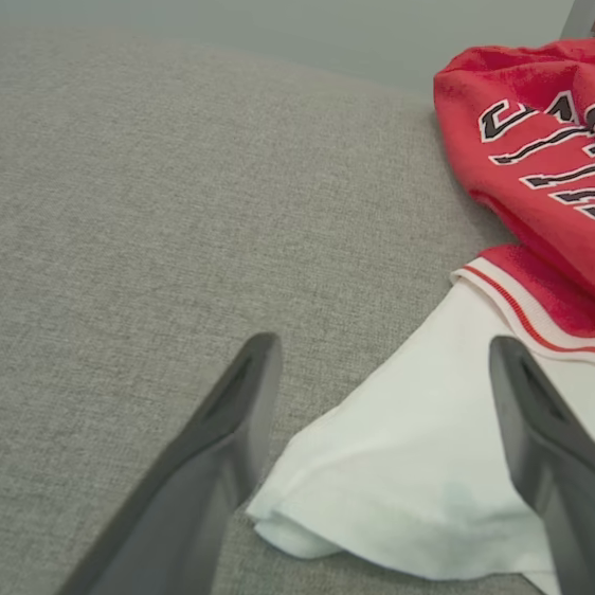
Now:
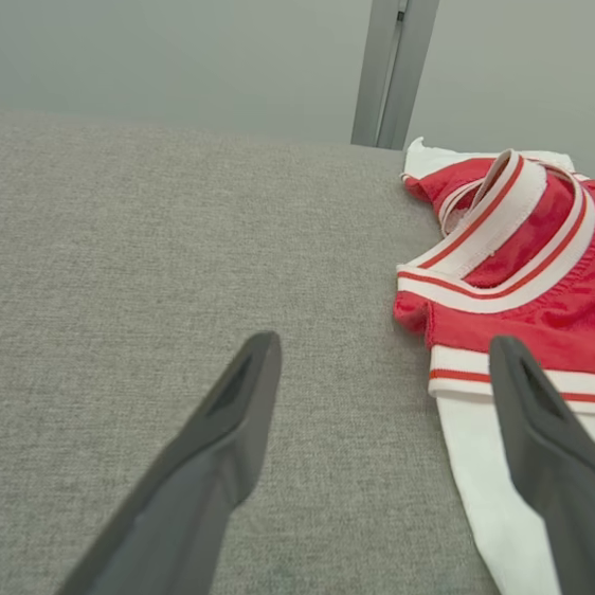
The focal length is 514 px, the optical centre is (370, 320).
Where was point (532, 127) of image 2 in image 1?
out of view
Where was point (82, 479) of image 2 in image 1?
[364, 377]
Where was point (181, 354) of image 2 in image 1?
[436, 288]
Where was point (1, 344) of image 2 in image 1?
[284, 250]
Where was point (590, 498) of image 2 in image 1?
on the gripper
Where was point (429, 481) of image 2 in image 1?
out of view
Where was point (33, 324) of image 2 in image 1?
[308, 238]
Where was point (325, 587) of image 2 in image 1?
hidden
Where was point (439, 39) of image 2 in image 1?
out of view
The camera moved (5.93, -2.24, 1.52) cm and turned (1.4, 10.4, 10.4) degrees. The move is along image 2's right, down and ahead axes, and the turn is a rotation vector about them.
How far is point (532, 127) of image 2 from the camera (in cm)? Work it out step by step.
Match in image 1: out of view, so can't triangulate
Depth by eye: about 71.8 cm
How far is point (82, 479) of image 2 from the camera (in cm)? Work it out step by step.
Match in image 1: (364, 377)
Lens distortion: small
Without the rotation = (364, 377) rotated by (-1.4, -10.4, -10.4) degrees = (282, 400)
Disparity in x = 282 - 82 = 200 px
Pixels from centre = 282 - 370 = -88 px
Depth = (focal length * move right - pixels from centre * move ahead) / disparity = (514 * 5.93 - (-88) * 1.52) / 200 = (3048.02 - (-133.76)) / 200 = 3181.78 / 200 = 15.9 cm
